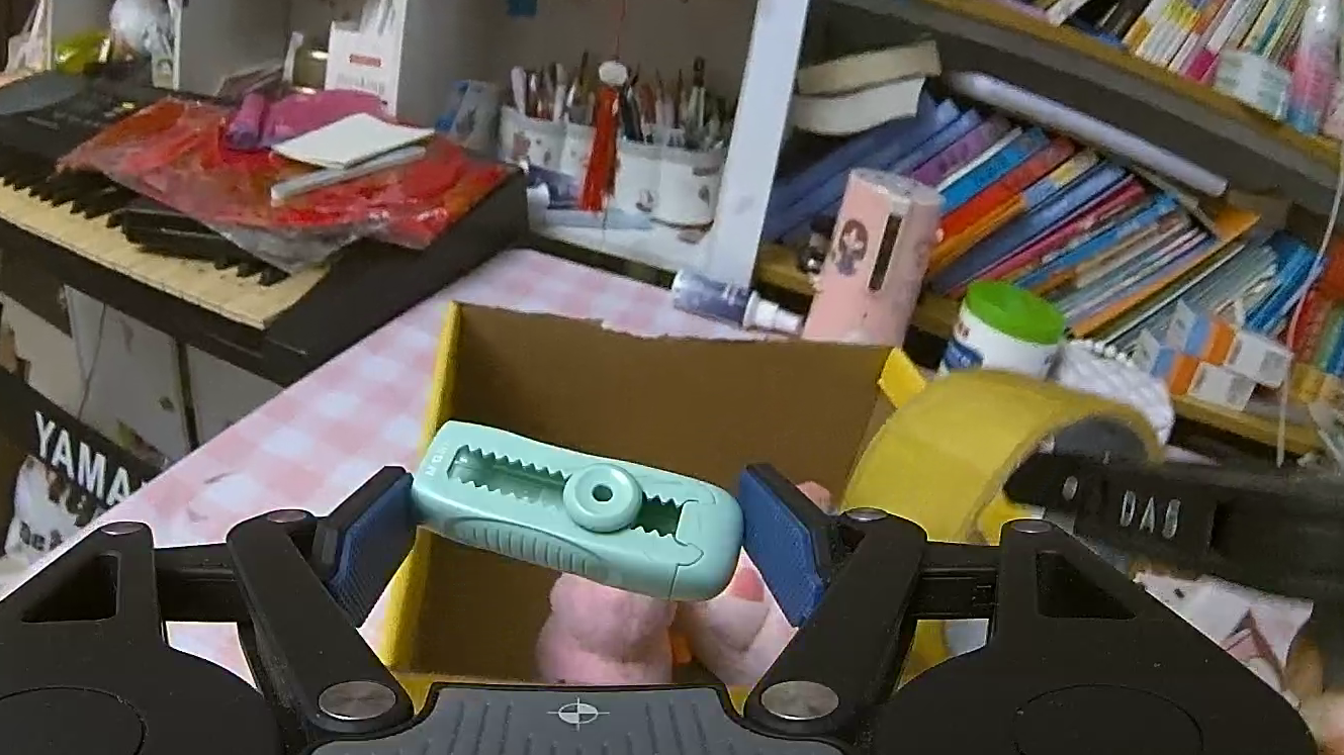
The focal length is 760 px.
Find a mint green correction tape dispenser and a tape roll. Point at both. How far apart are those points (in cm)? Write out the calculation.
Mint green correction tape dispenser: at (637, 528), depth: about 13.7 cm
Tape roll: at (941, 459), depth: about 15.4 cm
Difference across the image: about 7.1 cm
Depth difference = 15.4 - 13.7 = 1.7 cm
Straight-line distance = sqrt(difference across the image^2 + depth difference^2) = sqrt(7.1^2 + 1.7^2) = 7.3 cm
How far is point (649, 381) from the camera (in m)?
0.378
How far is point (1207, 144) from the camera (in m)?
0.576
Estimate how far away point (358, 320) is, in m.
0.543
